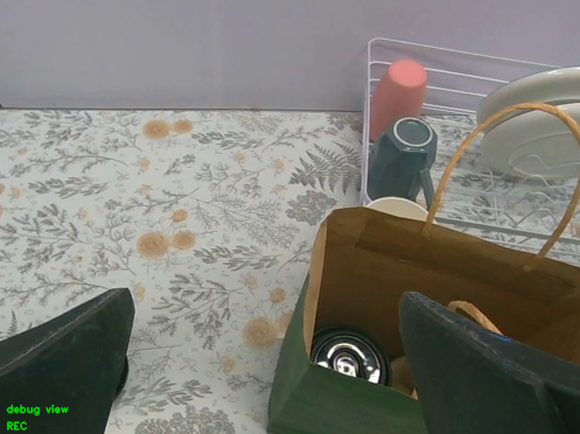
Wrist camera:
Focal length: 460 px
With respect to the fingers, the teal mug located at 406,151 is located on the right.
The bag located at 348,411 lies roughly 204 mm from the fingertips.
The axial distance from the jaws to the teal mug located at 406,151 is 350 mm.
